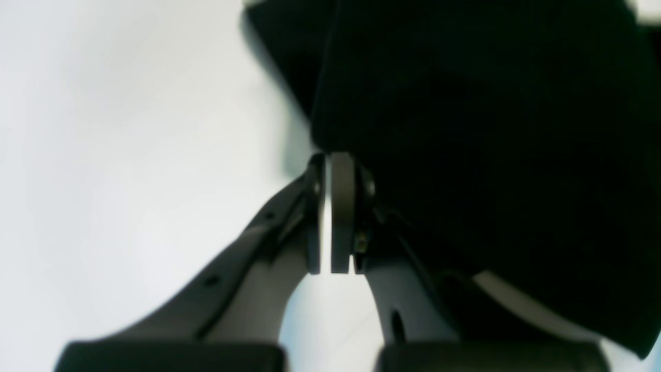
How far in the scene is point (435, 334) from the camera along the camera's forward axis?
58 millimetres

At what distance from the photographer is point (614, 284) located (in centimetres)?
15.2

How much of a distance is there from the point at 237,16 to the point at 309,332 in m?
0.190

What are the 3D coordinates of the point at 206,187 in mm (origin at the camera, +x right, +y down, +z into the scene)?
(-69, -1, 149)

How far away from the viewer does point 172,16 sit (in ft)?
0.563

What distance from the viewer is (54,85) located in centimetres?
15.6

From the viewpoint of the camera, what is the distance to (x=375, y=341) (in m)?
0.141

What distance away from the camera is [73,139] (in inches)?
5.89

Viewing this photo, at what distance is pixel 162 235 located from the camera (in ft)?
0.466

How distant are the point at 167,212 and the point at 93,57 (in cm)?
10.6

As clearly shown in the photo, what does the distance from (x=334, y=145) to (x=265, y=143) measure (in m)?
0.039

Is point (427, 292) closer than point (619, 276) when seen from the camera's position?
Yes

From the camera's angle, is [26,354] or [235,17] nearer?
[26,354]

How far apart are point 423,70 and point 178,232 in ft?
0.554

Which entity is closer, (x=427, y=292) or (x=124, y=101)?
(x=427, y=292)

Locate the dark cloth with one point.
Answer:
(491, 155)

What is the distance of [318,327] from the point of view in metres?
0.139

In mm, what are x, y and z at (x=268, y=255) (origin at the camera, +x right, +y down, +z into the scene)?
(-17, 17, 72)
